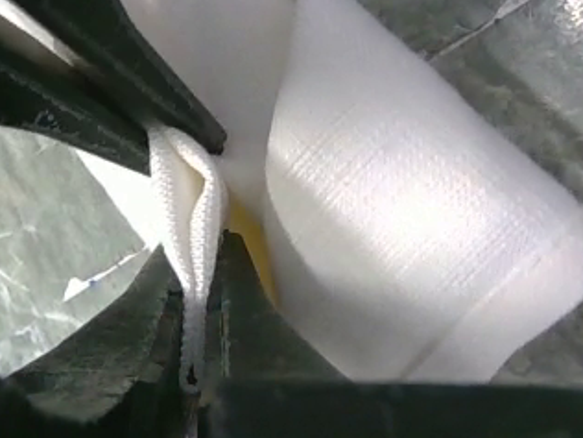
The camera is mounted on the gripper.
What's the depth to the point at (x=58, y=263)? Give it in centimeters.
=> I'd estimate 27.3 centimeters.
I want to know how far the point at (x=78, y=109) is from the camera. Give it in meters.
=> The point at (x=78, y=109) sits about 0.111 meters away.
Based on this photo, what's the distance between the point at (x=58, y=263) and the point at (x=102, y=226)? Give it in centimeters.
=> ~4.1 centimeters
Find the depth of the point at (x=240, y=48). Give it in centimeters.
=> 13.5 centimeters.
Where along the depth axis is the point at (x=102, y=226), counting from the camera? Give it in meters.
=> Somewhere near 0.244 meters.
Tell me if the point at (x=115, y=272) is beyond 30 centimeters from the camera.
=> No.
